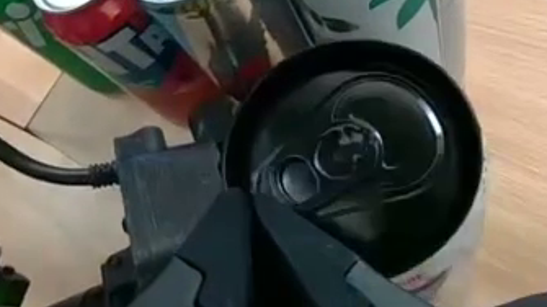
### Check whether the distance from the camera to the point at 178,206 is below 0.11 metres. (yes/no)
No

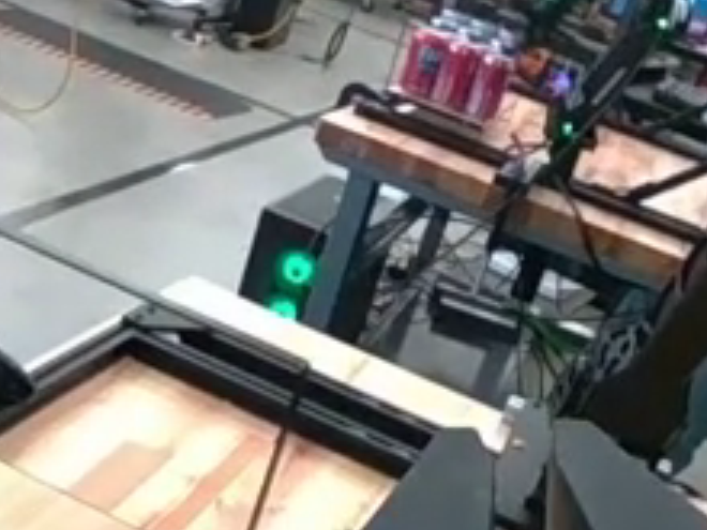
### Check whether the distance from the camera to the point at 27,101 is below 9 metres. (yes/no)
Yes

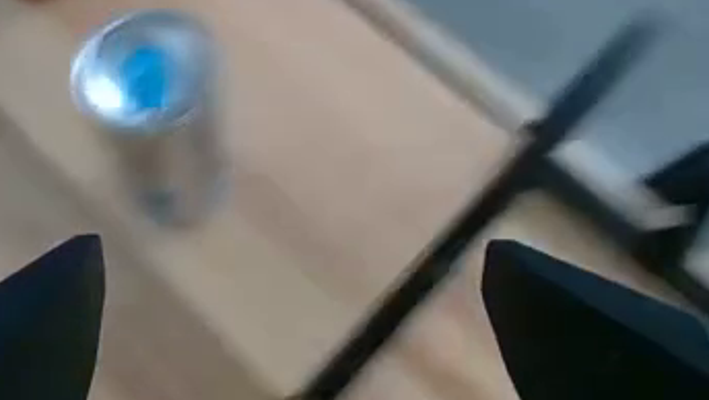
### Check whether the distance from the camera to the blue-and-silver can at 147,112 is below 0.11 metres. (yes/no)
No

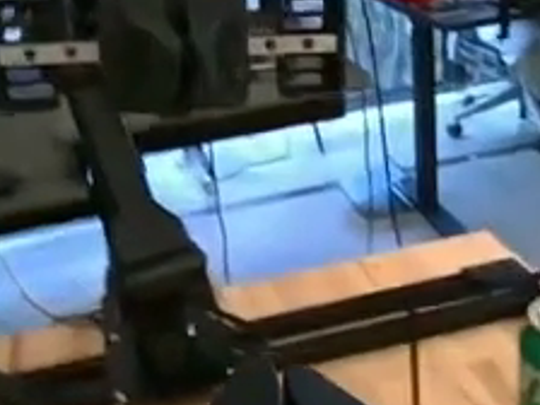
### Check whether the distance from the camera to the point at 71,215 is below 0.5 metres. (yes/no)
No

